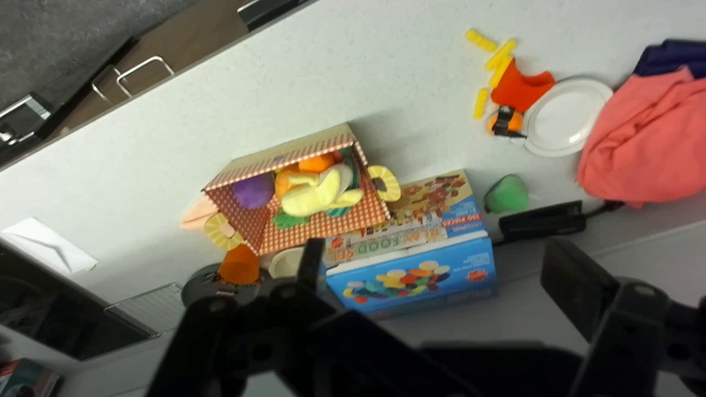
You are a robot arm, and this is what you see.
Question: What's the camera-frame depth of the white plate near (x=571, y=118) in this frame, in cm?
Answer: 69.4 centimeters

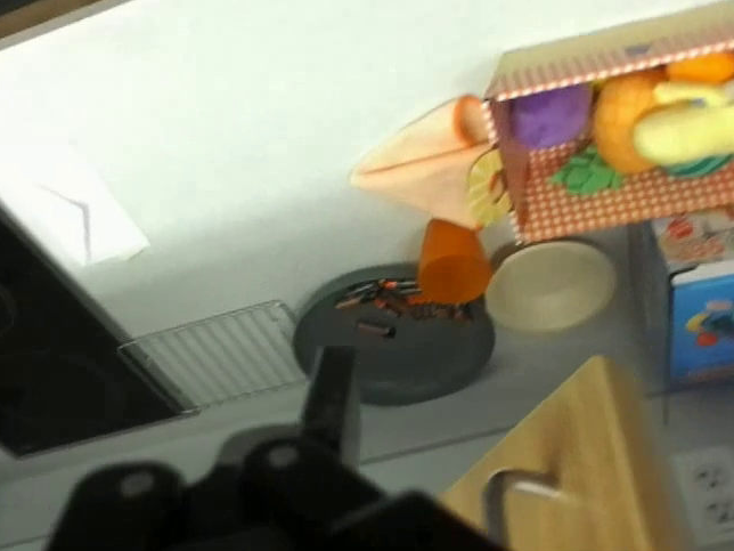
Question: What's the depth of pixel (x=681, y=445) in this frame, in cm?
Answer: 95.4 centimeters

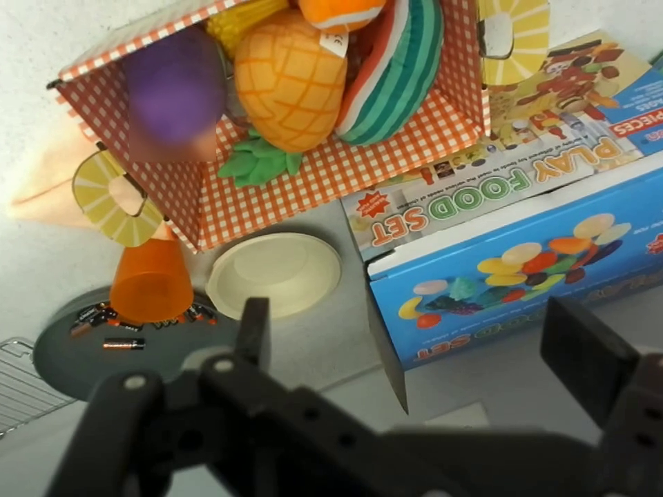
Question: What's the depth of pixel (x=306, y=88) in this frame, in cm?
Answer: 34.7 centimeters

